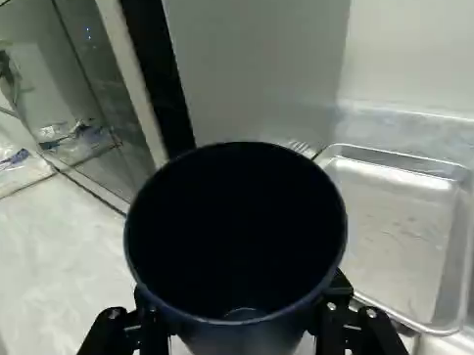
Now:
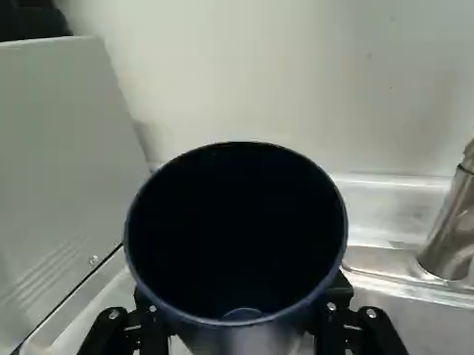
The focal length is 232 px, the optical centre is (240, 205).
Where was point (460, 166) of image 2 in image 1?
out of view
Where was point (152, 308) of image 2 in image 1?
on the gripper
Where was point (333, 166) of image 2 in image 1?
out of view
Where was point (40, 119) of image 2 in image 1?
[311, 13]
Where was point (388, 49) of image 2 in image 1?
out of view
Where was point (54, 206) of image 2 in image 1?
[289, 109]
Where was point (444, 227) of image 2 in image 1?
out of view
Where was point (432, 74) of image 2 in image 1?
out of view
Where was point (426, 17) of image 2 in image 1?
out of view
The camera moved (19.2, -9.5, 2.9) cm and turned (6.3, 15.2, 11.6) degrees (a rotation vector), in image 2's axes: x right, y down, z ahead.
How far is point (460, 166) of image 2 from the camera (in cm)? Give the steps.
In image 1: out of view, so can't triangulate
Estimated depth ≈ 24.1 cm
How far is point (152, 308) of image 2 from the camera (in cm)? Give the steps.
In image 1: it moves with the camera, so can't triangulate
Estimated depth ≈ 11.8 cm
